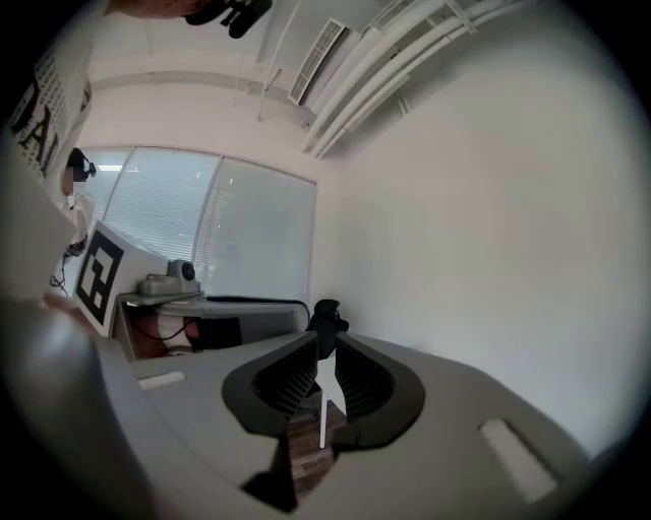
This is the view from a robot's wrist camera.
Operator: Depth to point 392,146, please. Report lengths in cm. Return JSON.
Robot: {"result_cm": 117.8}
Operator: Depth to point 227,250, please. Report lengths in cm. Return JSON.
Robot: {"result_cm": 126.4}
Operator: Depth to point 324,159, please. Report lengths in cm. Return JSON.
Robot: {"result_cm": 190.4}
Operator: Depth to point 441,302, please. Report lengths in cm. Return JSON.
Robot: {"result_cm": 74.3}
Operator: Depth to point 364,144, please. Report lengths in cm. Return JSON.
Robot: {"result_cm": 155.1}
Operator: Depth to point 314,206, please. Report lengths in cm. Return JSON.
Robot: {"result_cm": 174.8}
